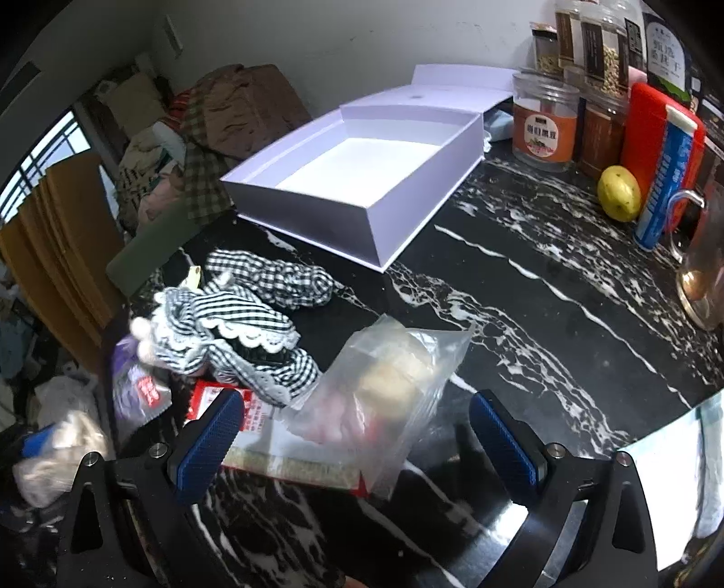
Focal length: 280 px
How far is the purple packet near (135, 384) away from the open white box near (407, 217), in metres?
Approximately 0.234 m
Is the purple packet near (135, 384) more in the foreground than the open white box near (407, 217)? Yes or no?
Yes
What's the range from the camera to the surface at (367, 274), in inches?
Approximately 8.2 in
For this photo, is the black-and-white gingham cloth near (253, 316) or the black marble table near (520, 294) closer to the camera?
The black-and-white gingham cloth
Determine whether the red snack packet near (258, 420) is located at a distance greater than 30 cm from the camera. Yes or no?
No
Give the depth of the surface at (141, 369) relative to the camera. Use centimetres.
Approximately 14.6 cm
